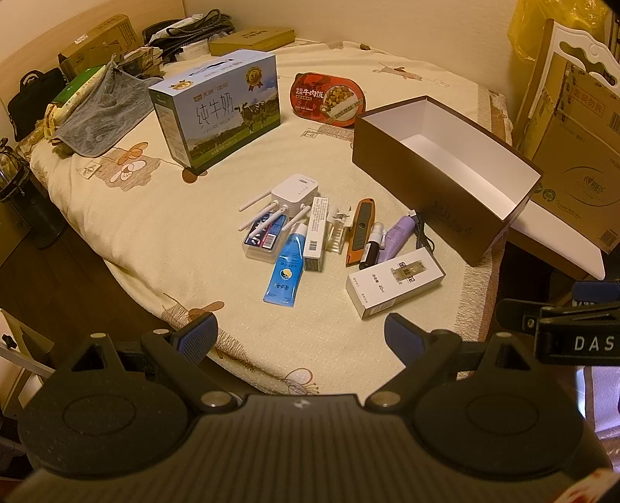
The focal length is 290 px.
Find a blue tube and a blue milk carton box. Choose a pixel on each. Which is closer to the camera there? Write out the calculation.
Blue tube: at (281, 292), depth ≈ 43.4 cm
Blue milk carton box: at (212, 109), depth ≈ 53.8 cm
Compare the depths: 43.4 < 53.8
Closer: blue tube
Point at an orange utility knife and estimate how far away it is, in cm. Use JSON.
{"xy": [364, 213], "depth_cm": 50.2}
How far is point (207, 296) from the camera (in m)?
0.434
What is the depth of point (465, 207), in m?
0.401
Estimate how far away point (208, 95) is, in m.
0.513
